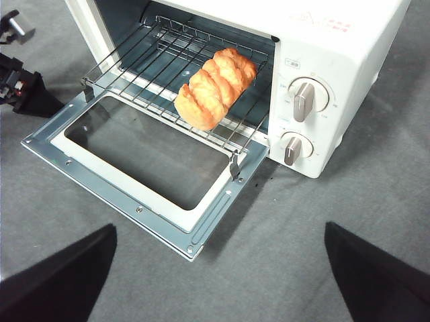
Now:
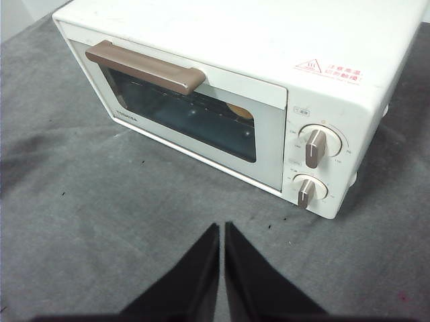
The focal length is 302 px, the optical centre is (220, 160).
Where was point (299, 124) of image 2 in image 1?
[290, 77]
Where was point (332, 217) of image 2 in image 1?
[316, 176]
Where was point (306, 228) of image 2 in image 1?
[291, 187]
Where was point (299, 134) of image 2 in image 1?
[289, 88]
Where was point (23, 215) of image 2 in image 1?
[14, 167]
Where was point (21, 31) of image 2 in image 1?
out of view
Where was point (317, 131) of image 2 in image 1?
[306, 84]
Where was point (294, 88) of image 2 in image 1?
[286, 39]
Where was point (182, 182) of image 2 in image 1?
[173, 142]
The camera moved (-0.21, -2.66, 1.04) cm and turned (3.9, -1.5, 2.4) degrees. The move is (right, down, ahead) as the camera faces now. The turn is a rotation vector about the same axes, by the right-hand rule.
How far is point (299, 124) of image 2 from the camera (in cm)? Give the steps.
Match in image 1: (290, 77)
Lens distortion: small
Corrected for the turn = (290, 77) rotated by (-3.9, 1.5, -2.4) degrees = (294, 95)
Parallax in y = 95 - 124 = -29 px
Pixels from centre = 95 - 160 = -65 px
Depth = (focal length × move down - pixels from centre × move ahead) / parallax = (302 × (-2.66) - (-65) × 1.04) / (-29) = (-803.32 - (-67.6)) / (-29) = -735.72 / (-29) = 25.4 cm
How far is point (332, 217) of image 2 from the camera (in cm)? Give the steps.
Match in image 1: (316, 176)
Lens distortion: small
Corrected for the turn = (316, 176) rotated by (-3.9, 1.5, -2.4) degrees = (326, 193)
Parallax in y = 193 - 217 = -24 px
Pixels from centre = 193 - 160 = 33 px
Depth = (focal length × move down - pixels from centre × move ahead) / parallax = (302 × (-2.66) - 33 × 1.04) / (-24) = (-803.32 - 34.32) / (-24) = -837.64 / (-24) = 34.9 cm
